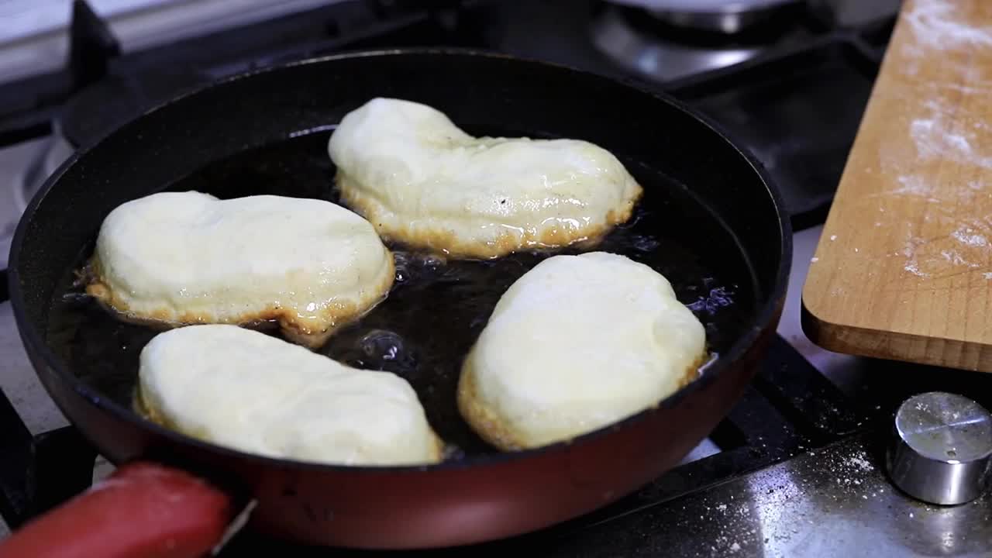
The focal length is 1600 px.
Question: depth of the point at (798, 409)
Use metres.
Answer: 0.583 m

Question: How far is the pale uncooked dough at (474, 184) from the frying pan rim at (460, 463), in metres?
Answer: 0.170 m

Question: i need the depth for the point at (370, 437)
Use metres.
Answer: 0.496 m

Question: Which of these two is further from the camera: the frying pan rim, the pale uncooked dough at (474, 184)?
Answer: the pale uncooked dough

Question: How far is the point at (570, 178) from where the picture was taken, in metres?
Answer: 0.608 m

